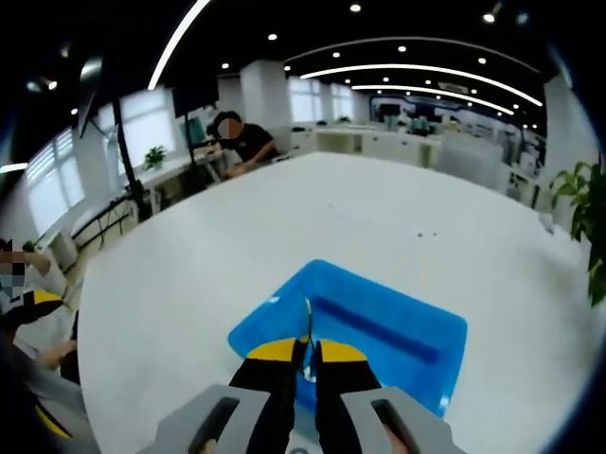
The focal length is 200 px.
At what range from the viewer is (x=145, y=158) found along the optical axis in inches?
79.06

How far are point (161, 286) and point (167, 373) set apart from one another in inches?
6.44

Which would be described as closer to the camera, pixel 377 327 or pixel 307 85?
pixel 377 327

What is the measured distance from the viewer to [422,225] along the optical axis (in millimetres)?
354

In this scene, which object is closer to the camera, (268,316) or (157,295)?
(268,316)

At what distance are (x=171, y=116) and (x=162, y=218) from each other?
3.56m

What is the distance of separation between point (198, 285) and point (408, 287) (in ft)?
0.98

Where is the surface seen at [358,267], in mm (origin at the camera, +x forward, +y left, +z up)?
(277, -74, -39)

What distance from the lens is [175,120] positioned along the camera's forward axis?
2.58m

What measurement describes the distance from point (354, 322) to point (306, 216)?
260 mm

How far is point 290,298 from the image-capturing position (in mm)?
194

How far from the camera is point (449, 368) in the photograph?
10.2cm

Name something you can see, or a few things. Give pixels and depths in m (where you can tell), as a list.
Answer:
- table (331, 209): 0.434 m
- tweezers (310, 322)
- container (417, 351): 0.158 m

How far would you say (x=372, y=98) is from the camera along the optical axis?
452.8cm

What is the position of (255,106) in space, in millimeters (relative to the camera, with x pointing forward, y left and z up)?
(2990, 932, 2448)

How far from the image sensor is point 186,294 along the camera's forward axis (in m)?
0.25

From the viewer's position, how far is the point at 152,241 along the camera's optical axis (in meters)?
0.39

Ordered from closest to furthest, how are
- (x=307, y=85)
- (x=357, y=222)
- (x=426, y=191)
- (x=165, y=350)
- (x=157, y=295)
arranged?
1. (x=165, y=350)
2. (x=157, y=295)
3. (x=357, y=222)
4. (x=426, y=191)
5. (x=307, y=85)
